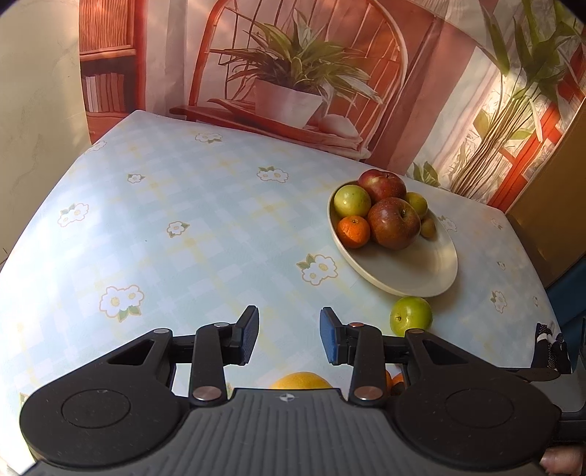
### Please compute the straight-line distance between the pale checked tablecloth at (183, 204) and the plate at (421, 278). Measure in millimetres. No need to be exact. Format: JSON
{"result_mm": 310}

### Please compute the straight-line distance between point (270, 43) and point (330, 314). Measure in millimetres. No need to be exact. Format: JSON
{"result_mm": 505}

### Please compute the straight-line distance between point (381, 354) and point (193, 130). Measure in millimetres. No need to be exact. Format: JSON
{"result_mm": 463}

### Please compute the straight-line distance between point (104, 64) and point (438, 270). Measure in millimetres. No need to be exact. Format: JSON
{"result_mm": 769}

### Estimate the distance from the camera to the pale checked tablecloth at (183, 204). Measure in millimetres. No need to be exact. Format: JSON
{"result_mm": 314}

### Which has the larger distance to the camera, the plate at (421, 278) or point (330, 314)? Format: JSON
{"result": "plate at (421, 278)"}

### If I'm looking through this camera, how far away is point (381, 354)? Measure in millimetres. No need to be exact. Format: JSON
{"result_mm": 79}

